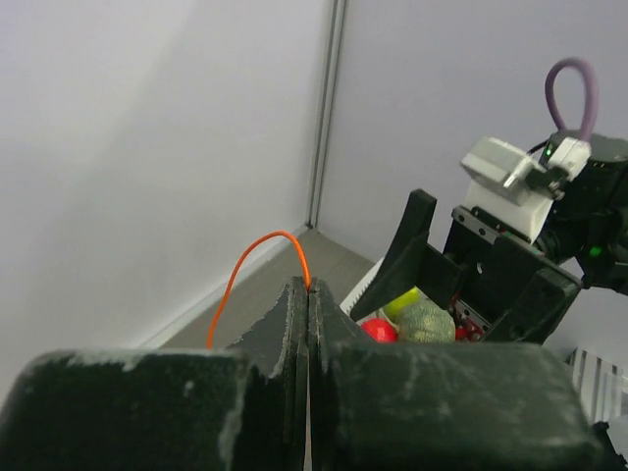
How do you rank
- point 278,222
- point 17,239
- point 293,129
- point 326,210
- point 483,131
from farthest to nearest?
1. point 326,210
2. point 278,222
3. point 293,129
4. point 483,131
5. point 17,239

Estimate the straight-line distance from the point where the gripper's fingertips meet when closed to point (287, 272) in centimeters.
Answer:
81.5

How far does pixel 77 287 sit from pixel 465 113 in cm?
76.3

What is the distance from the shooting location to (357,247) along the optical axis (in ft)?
3.47

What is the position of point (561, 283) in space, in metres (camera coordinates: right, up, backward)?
(0.153, -0.028, -0.236)

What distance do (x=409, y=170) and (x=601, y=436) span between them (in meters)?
0.59

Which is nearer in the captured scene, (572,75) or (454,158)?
(572,75)

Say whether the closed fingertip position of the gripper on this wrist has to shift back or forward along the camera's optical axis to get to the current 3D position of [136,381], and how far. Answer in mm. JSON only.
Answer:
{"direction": "back", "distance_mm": 117}

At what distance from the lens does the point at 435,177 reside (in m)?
0.86

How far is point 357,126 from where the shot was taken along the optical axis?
3.000 ft

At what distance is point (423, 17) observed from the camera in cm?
72.5

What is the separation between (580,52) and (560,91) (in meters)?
0.06

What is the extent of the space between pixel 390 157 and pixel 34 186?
27.15 inches

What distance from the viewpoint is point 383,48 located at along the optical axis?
0.80 metres

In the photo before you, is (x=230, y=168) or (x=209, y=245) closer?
(x=230, y=168)

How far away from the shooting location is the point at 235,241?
0.89 metres

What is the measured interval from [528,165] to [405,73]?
2.067ft

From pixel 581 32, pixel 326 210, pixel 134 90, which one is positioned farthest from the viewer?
pixel 326 210

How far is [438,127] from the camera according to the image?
80.7 centimetres

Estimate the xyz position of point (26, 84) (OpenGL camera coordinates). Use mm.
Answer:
(-322, 171, -426)

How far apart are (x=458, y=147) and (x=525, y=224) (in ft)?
1.92

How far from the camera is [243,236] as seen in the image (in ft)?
2.99

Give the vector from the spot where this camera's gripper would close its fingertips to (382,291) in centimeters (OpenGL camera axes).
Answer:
(6.1, -2.8, -18.0)

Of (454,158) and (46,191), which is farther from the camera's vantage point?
(454,158)

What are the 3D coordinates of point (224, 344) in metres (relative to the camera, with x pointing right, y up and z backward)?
(-0.184, -0.218, -0.779)

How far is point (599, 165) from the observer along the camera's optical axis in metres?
0.28

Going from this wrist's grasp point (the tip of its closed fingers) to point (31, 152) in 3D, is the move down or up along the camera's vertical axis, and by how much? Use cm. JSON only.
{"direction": "up", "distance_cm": 12.0}
